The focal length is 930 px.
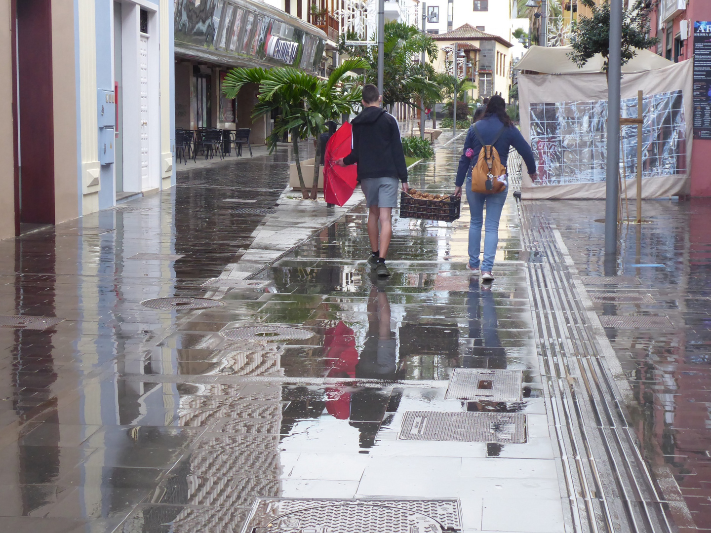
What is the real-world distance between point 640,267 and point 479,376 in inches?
166

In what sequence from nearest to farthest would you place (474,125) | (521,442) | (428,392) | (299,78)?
1. (521,442)
2. (428,392)
3. (474,125)
4. (299,78)

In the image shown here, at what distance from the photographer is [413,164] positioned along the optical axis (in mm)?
25281

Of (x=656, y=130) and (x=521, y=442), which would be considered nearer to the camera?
(x=521, y=442)

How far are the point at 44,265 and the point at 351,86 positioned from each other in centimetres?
1335

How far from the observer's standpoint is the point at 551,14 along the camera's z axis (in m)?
41.9

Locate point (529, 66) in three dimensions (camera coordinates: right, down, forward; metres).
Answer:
(3.04, -3.50, 16.28)

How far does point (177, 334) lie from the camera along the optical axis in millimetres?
6512

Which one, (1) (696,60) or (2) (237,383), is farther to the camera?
(1) (696,60)

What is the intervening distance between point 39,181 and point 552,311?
24.8 feet

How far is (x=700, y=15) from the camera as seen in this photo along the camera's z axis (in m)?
16.4

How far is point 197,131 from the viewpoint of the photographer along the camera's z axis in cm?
2688

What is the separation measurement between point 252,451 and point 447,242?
705cm

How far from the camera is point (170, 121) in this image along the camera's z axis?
1764cm

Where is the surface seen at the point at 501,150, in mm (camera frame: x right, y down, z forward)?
(1354, -1075, 8602)

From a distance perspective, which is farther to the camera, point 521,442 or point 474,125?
point 474,125

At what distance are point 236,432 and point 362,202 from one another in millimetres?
11283

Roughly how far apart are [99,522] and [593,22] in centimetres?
1273

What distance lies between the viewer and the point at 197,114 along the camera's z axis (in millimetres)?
29688

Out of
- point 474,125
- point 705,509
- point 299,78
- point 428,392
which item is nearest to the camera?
point 705,509

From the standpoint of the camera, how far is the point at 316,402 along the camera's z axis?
4.97 metres

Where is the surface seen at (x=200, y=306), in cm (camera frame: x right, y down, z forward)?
(-124, 32, 746)

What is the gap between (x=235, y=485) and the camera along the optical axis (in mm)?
3846
